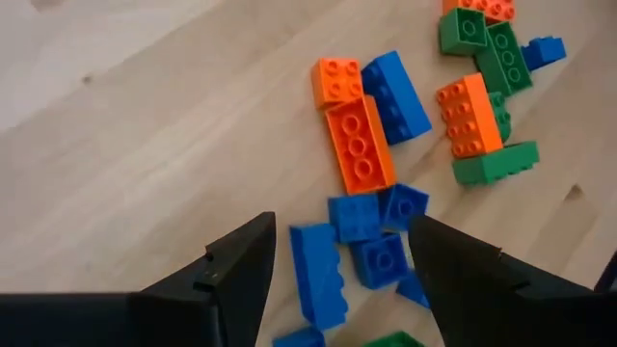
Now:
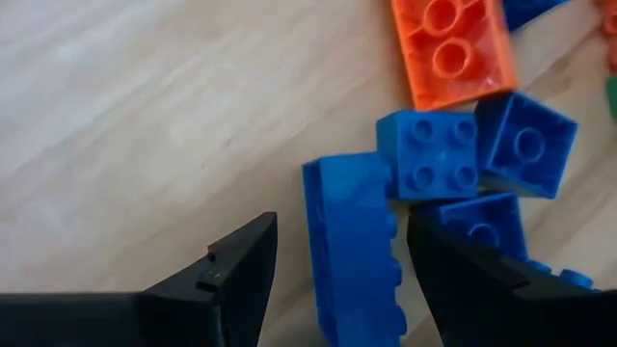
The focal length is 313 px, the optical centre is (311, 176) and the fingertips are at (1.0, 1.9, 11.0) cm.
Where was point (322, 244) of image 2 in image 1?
[303, 268]
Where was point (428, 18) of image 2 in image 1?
[351, 146]
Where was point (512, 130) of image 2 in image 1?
[397, 201]
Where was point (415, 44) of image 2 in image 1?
[345, 158]
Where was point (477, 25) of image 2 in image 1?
[374, 153]
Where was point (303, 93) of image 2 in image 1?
[287, 186]
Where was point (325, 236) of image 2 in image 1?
[304, 262]
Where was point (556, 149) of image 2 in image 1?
[419, 209]
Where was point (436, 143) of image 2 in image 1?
[358, 212]
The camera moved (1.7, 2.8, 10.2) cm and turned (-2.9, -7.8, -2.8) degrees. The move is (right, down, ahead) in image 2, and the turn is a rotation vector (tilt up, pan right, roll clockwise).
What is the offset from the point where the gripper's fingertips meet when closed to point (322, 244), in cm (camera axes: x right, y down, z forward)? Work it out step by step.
Same point in image 1: (303, 268)
Lens distortion: small, but the parallax is too slight for a reliable depth
Depth: about 9.9 cm
Right of the camera = (x - centre x) * depth / focal length = (322 - 311) * 9.9 / 313 = 0.3 cm
Down from the camera = (y - centre y) * depth / focal length = (244 - 176) * 9.9 / 313 = 2.2 cm
From the fingertips = (right, down, depth) - fingertips = (0.3, 2.2, 9.9) - (1.0, 1.9, 11.0) = (-0.7, 0.3, -1.1) cm
Between the fingers? yes
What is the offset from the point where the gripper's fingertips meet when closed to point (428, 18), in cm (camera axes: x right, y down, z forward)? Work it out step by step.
Same point in image 1: (351, 146)
Lens distortion: small
Corrected for the turn = (351, 146) rotated by (2.9, 7.8, 2.8) degrees = (398, 132)
Parallax in y = 132 - 18 = 114 px
Pixels from centre = 132 - 176 = -44 px
Depth = (focal length * move down - pixels from centre * move ahead) / parallax = (313 * 2.8 - (-44) * 10.2) / 114 = (876.4 - (-448.8)) / 114 = 1325.2 / 114 = 11.6 cm
Right of the camera = (x - centre x) * depth / focal length = (428 - 311) * 11.6 / 313 = 4.3 cm
Down from the camera = (y - centre y) * depth / focal length = (18 - 176) * 11.6 / 313 = -5.9 cm
From the fingertips = (right, down, depth) - fingertips = (4.3, -5.9, 11.6) - (1.0, 1.9, 11.0) = (3.3, -7.8, 0.6) cm
Between the fingers? no
